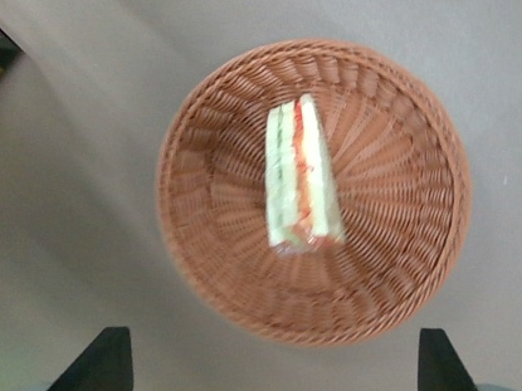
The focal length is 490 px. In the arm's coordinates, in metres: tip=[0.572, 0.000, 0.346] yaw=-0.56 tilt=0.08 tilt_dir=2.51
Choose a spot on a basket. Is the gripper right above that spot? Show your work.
Basket: pixel (400, 165)
Where the gripper would land: (323, 197)
Offset right in the image ≈ 0.070 m
Offset up in the image ≈ 0.012 m
Image right, in the arm's axes = (cos(yaw), sin(yaw)) = (cos(-0.56), sin(-0.56)) = (0.847, -0.531)
Image up, in the arm's axes = (-sin(yaw), cos(yaw)) = (0.531, 0.847)
Move = offset right × image right + offset up × image up = 0.070 × (0.847, -0.531) + 0.012 × (0.531, 0.847) = (0.066, -0.027) m
Target = tip + move = (0.572, 0.000) + (0.066, -0.027) = (0.638, -0.027) m
Length of the move = √(0.066² + (-0.027)²) = 0.071 m
Lined up (within 0.02 m)? 0.071 ≥ 0.02, so no
